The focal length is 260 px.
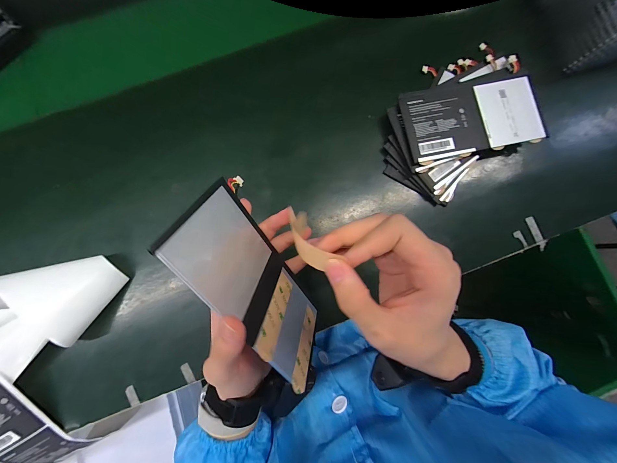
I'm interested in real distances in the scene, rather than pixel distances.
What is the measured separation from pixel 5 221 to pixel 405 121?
0.53 m

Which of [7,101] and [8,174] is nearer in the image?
[8,174]

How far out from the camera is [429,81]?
0.35m

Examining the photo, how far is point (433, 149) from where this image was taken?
315 millimetres

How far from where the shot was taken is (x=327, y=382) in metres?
0.33

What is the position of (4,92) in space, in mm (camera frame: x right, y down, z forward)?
(-435, -199, 370)

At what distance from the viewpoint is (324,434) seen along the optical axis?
28.1 centimetres

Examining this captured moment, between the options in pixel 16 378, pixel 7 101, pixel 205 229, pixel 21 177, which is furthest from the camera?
pixel 7 101

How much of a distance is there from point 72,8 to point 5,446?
58.0 centimetres

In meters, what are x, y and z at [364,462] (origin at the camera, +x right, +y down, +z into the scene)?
(0.045, 0.186, 0.209)

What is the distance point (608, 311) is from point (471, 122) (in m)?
0.46

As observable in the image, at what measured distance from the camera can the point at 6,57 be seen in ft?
1.17

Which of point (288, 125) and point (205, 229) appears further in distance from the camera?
point (288, 125)

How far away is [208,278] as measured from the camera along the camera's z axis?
0.555 feet

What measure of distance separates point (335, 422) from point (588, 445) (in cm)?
20.9

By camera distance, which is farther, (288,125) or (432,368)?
(288,125)

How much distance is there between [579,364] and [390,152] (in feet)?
2.11

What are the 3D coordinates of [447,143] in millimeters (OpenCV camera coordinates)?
(170, -107, 316)

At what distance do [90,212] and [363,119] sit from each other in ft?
1.24

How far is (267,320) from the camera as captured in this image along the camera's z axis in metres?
0.20

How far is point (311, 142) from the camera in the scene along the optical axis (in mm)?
352

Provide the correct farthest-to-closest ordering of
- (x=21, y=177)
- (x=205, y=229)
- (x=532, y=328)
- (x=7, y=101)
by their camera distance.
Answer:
(x=532, y=328), (x=7, y=101), (x=21, y=177), (x=205, y=229)

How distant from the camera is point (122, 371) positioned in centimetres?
31.2
